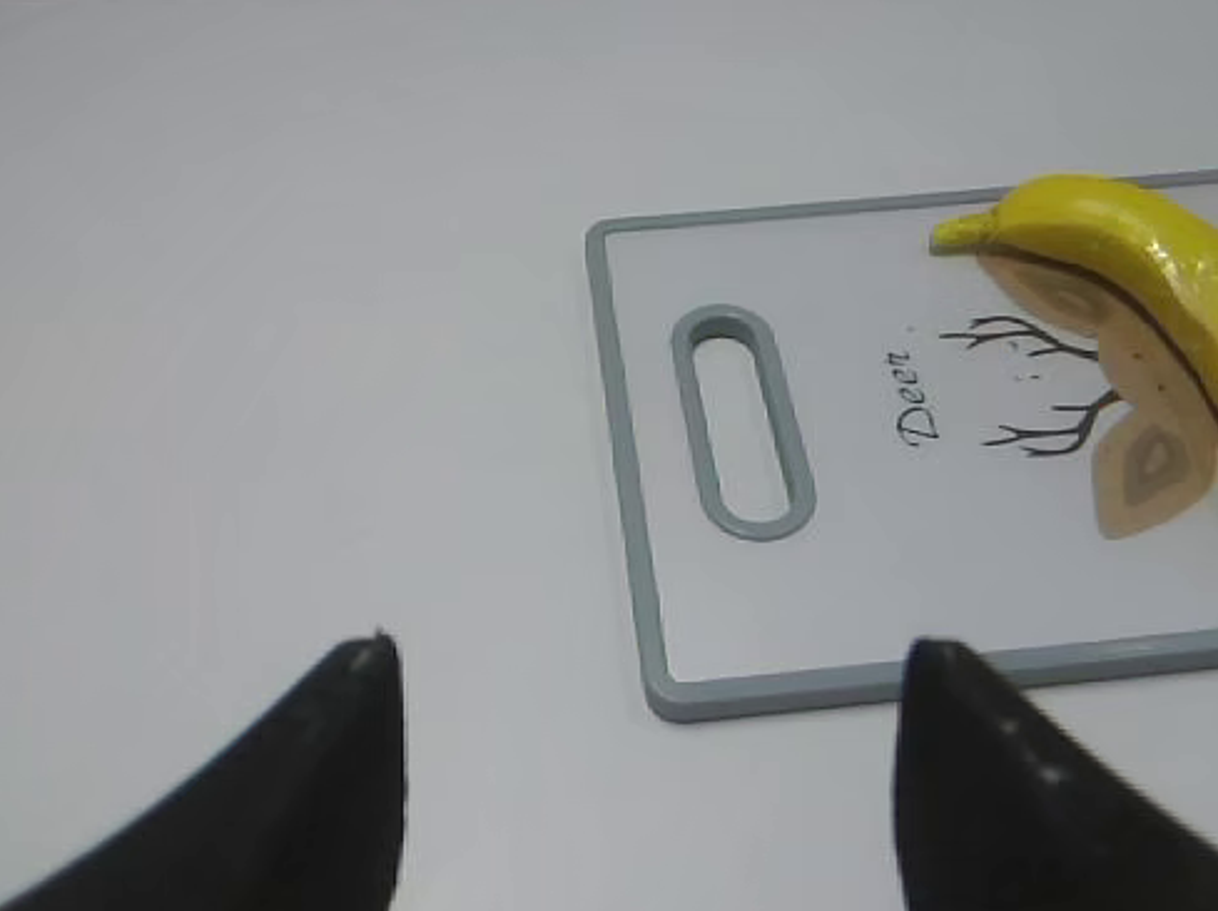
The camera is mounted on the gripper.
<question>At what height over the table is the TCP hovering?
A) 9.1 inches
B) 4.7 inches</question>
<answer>A) 9.1 inches</answer>
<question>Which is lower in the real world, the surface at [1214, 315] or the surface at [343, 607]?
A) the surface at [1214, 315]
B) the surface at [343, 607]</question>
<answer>B) the surface at [343, 607]</answer>
